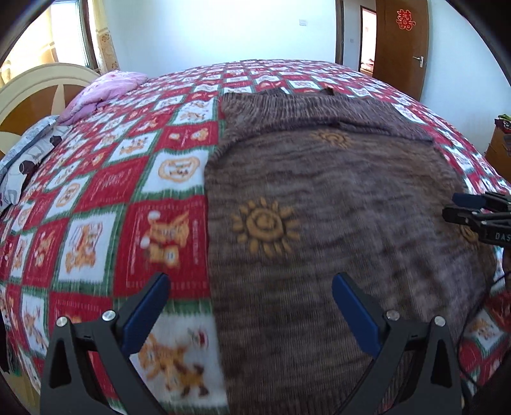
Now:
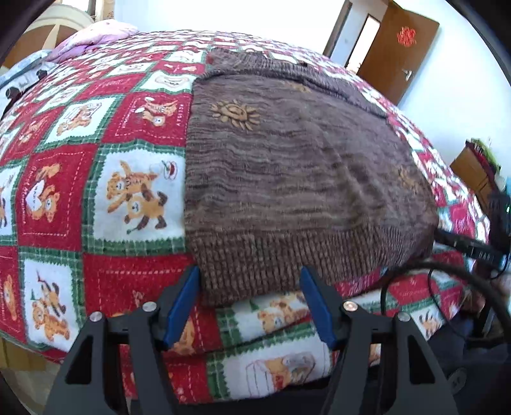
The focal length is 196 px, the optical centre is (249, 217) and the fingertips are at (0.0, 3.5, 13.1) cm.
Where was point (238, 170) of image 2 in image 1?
[280, 326]
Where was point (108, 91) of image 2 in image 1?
[108, 198]
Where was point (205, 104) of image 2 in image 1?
[224, 220]
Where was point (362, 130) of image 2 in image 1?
[419, 183]
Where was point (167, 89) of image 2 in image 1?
[174, 189]
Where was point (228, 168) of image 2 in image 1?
[267, 330]
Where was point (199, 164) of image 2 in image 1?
[232, 330]
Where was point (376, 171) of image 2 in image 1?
[439, 250]
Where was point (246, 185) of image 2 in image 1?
[291, 342]
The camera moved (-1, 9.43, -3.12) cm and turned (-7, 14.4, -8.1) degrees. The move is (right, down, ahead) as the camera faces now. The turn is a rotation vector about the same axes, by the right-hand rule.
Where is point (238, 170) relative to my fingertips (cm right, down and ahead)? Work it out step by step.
Match in image 1: (280, 326)
Lens distortion: too large to triangulate
Estimated depth ≈ 14.9 cm
Right of the camera = (x − centre x) × depth ÷ focal length = (238 − 249) × 14.9 ÷ 196 = -0.8 cm
Down from the camera = (y − centre y) × depth ÷ focal length = (170 − 217) × 14.9 ÷ 196 = -3.6 cm
Offset = (right, down, depth) − fingertips = (-0.8, -3.6, 14.9) − (0.0, 3.5, 13.1) = (-0.8, -7.1, 1.8) cm
Is that point where the fingertips would close? no
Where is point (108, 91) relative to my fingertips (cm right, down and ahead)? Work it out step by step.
Match in image 1: (108, 198)
Lens distortion: too large to triangulate
Estimated depth ≈ 16.1 cm
Right of the camera ≈ -18.1 cm
Down from the camera ≈ -16.2 cm
Offset = (right, down, depth) − fingertips = (-18.1, -16.2, 16.1) − (0.0, 3.5, 13.1) = (-18.1, -19.7, 3.0) cm
Is that point where the fingertips would close? no
